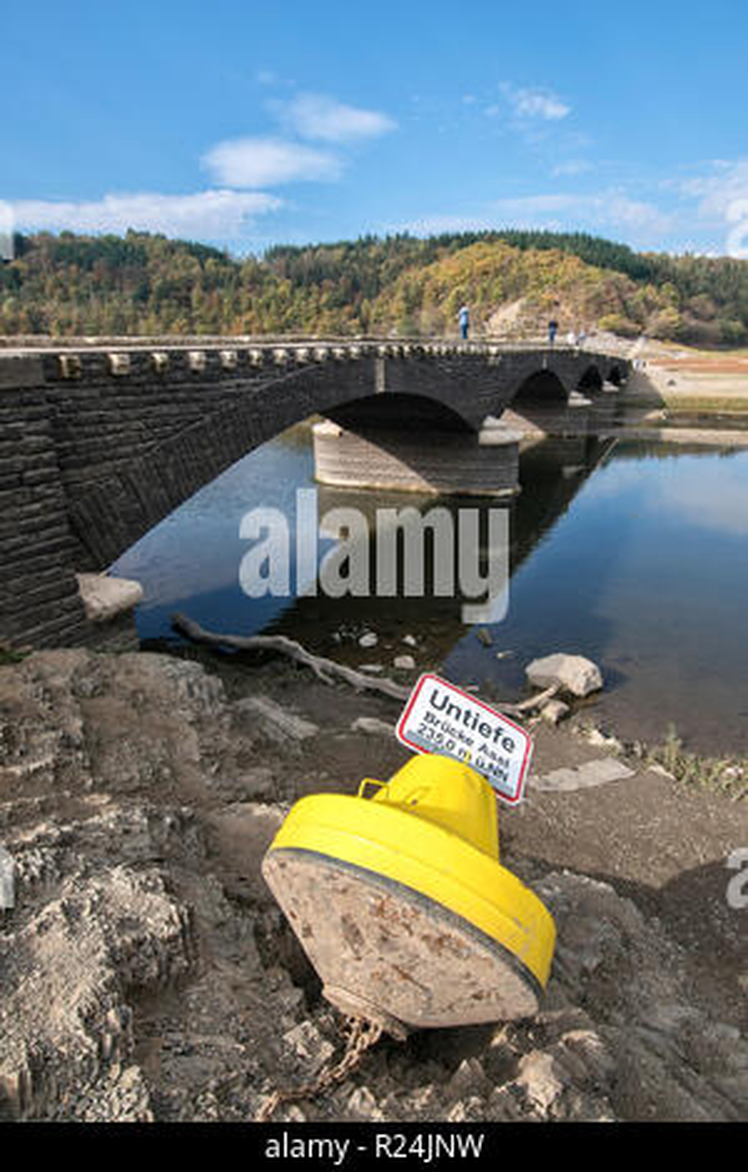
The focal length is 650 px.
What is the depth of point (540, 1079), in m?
2.896
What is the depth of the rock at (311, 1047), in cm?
301.0
